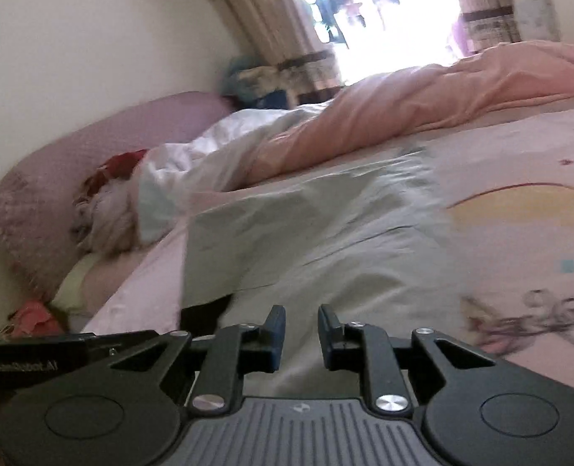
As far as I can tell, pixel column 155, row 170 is 101.9 cm from the camera.
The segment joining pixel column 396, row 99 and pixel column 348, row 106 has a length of 13.9 cm.
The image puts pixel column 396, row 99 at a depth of 78.1 cm.
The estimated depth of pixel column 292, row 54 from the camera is 234.9 cm.
